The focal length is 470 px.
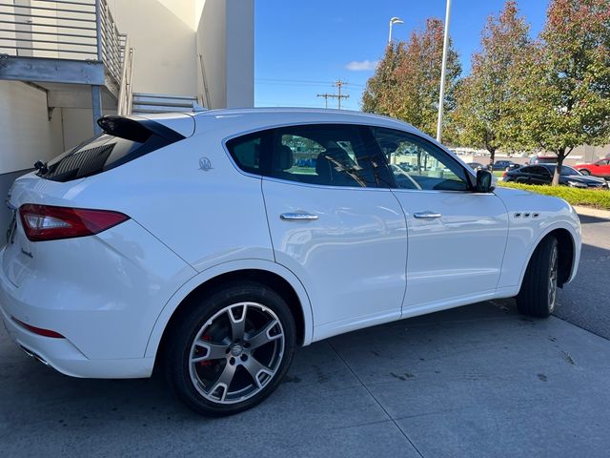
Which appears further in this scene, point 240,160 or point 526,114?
point 526,114

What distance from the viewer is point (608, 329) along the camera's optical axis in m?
4.29

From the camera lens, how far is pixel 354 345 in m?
3.84

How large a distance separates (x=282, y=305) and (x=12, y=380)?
1.91 meters

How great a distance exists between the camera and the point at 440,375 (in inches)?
132

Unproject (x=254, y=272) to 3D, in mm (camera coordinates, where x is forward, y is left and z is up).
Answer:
(2727, 291, -252)

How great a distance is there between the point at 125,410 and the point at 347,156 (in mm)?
2135

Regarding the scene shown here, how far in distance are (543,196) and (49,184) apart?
4.13 meters

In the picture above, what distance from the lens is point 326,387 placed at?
10.3 ft

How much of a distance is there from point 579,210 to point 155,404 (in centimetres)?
1453

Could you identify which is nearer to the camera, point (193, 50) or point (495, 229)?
point (495, 229)

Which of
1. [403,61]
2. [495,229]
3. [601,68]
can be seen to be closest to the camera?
[495,229]

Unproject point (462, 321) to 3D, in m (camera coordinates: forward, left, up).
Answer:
(4.46, -1.50, -0.87)

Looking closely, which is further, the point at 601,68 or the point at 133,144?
the point at 601,68

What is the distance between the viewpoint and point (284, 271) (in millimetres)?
2746

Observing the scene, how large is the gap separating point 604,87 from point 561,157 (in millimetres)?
2817

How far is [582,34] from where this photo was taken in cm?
1355

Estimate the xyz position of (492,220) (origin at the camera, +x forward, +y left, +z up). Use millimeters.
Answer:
(3762, -1503, 65)

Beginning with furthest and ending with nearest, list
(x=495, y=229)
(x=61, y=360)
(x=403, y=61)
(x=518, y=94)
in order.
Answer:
(x=403, y=61), (x=518, y=94), (x=495, y=229), (x=61, y=360)

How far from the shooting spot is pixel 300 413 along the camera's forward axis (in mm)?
2838

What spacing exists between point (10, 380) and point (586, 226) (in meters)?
11.6

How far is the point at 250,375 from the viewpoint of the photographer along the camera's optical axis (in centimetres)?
282

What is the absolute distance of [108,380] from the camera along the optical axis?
317 centimetres
